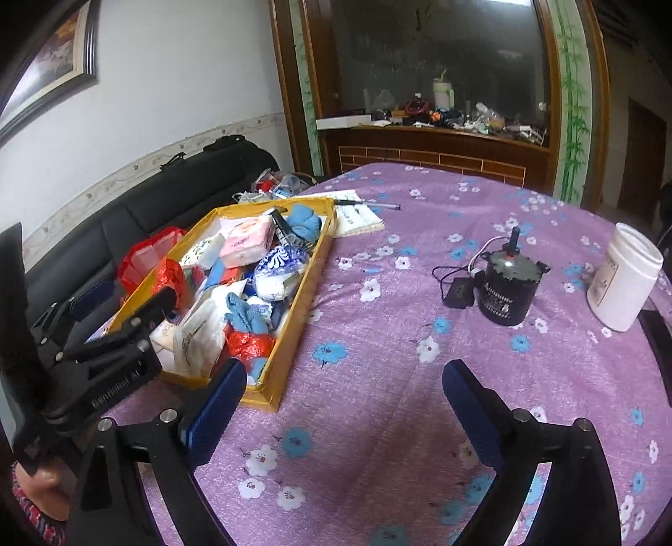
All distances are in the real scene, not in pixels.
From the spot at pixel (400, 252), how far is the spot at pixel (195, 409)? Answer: They're about 30.6 cm apart.
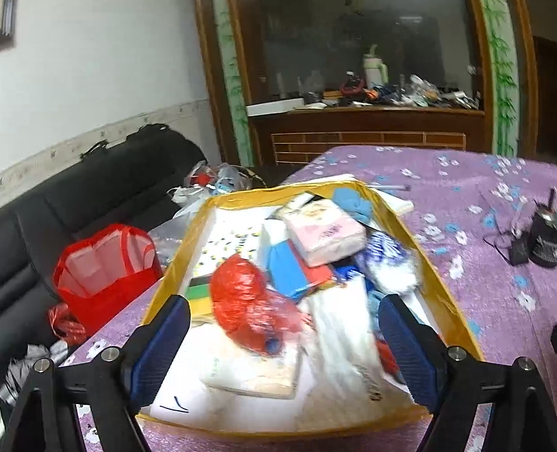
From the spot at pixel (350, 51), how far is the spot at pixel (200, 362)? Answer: They're about 147.1 cm apart.
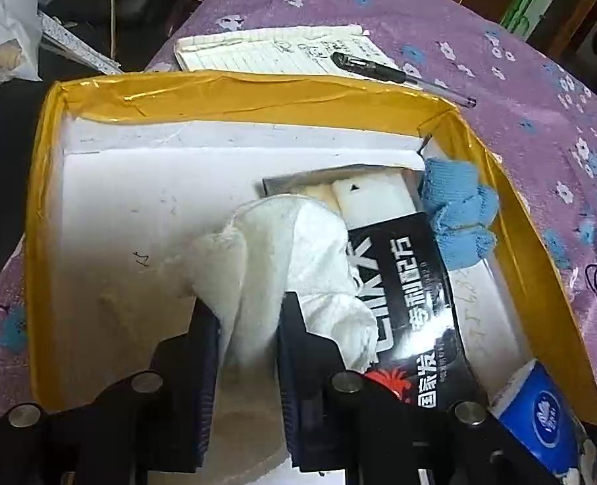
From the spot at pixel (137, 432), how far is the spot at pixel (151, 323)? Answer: They're about 7.9 cm apart.
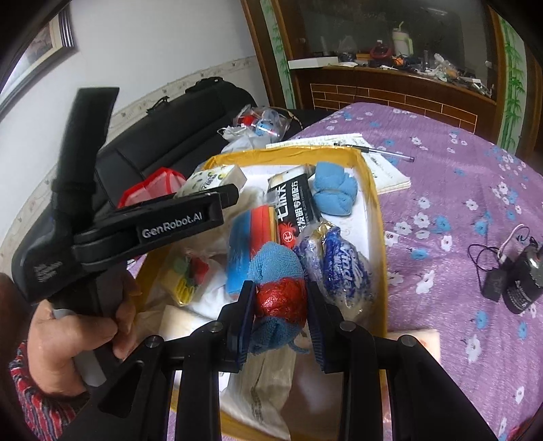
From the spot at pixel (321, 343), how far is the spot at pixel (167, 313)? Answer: They're about 15.1 cm apart.
